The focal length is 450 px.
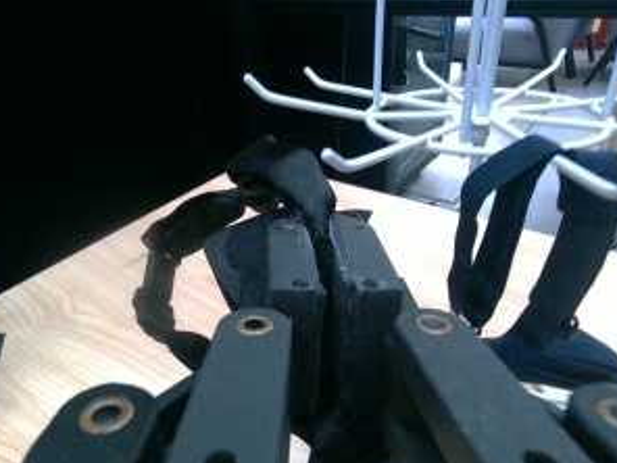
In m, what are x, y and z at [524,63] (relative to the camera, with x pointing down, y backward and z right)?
(-1.042, -2.884, 1.334)

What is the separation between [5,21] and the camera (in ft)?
2.87

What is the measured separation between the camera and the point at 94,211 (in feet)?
3.83

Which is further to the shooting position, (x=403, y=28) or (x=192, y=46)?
(x=403, y=28)

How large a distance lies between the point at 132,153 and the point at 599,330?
115.3 cm

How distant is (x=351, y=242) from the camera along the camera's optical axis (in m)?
0.10

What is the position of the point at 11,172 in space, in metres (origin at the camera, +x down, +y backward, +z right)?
(-0.131, -0.950, -0.652)

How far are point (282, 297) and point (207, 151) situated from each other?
1455 millimetres

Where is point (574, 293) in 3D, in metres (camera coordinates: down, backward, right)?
(0.023, -0.174, 0.099)

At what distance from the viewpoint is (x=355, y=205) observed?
0.56m

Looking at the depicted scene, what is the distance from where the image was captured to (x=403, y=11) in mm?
1126

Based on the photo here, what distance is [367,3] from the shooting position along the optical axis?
120.6 cm

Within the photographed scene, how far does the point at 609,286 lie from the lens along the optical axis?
1.340 feet

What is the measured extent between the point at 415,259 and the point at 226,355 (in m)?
0.41

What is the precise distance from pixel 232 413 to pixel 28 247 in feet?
3.86

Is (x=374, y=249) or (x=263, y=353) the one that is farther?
(x=374, y=249)

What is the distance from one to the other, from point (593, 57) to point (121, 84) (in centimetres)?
357.2

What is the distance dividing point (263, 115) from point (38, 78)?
2.424ft

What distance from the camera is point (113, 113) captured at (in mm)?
1138

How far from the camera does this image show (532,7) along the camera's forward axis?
0.91 m

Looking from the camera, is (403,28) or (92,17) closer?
(92,17)

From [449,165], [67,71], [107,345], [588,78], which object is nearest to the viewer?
[107,345]

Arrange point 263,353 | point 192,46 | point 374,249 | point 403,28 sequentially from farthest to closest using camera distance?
point 403,28
point 192,46
point 374,249
point 263,353
